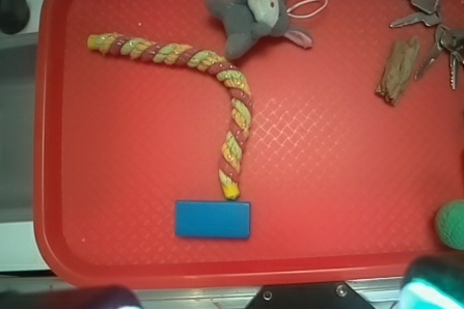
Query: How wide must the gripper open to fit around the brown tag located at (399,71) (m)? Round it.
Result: 0.02 metres.
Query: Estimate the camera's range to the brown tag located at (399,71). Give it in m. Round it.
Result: 0.29 metres.
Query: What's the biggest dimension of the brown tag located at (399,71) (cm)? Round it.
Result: 6 centimetres.
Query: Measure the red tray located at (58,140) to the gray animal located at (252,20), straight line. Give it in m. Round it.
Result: 0.20 metres.
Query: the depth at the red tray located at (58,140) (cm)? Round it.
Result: 30 centimetres.
